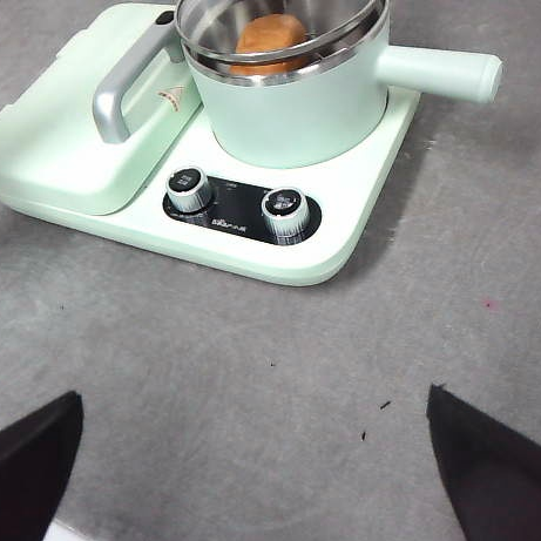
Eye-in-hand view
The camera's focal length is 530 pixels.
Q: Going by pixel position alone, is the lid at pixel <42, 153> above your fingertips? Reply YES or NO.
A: YES
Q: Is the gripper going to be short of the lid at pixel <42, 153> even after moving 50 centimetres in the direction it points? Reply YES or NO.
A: NO
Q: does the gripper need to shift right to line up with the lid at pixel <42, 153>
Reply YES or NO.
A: NO
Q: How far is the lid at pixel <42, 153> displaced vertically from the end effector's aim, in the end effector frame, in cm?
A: up by 1.0 centimetres
